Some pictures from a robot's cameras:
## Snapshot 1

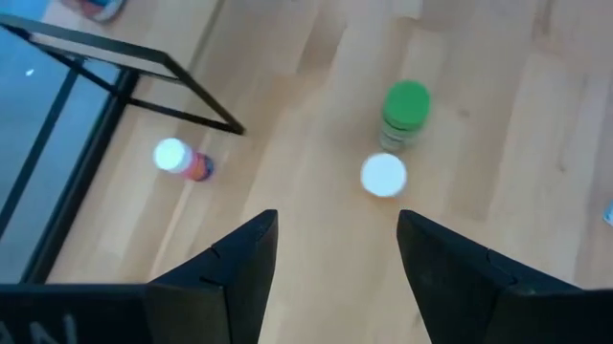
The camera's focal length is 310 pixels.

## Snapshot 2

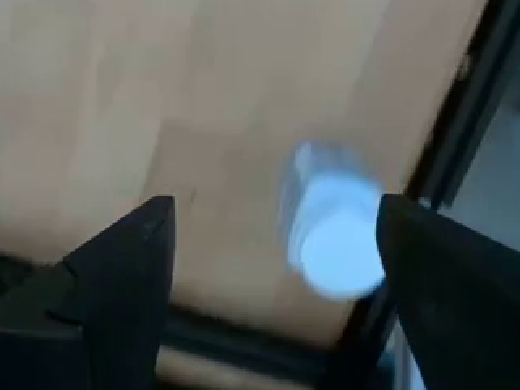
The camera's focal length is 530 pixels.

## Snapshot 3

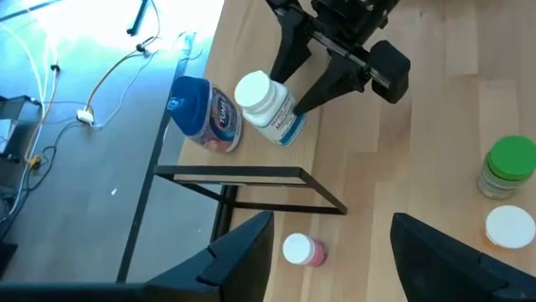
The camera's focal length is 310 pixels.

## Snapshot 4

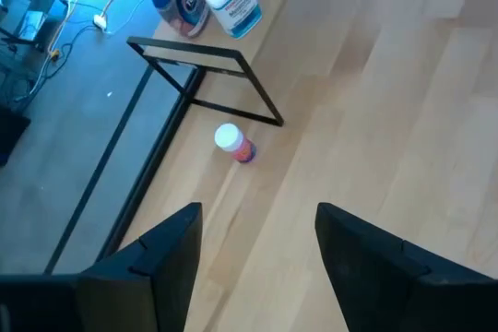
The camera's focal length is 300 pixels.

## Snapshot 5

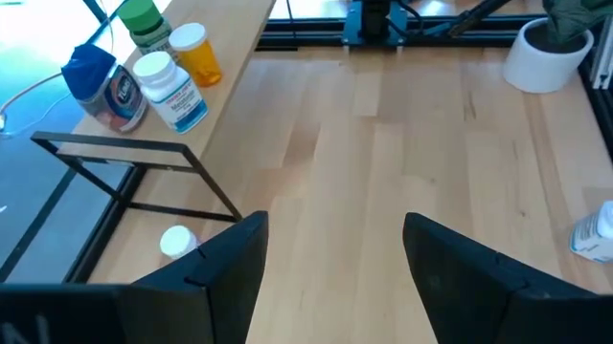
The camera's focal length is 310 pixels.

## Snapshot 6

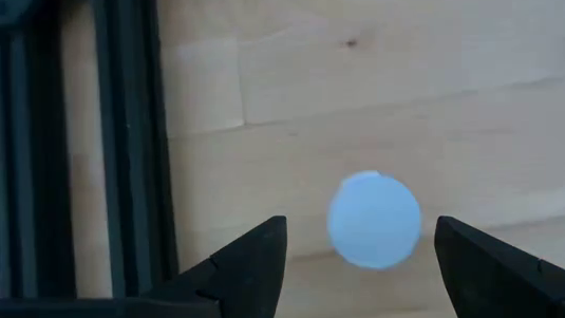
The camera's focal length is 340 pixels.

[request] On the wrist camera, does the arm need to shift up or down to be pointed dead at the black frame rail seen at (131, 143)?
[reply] up
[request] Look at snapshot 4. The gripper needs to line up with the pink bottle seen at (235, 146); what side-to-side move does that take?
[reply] left 5 mm
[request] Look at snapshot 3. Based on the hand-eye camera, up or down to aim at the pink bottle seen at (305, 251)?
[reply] down
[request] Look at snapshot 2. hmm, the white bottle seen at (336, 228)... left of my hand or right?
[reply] right
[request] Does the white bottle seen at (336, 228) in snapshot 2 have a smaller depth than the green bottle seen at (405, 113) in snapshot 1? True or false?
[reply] true
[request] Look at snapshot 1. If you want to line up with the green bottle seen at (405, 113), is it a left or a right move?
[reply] right
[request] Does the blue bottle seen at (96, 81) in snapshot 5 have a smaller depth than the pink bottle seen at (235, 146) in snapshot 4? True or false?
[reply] true
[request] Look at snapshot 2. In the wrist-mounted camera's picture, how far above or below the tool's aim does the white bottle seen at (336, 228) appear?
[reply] down 71 mm
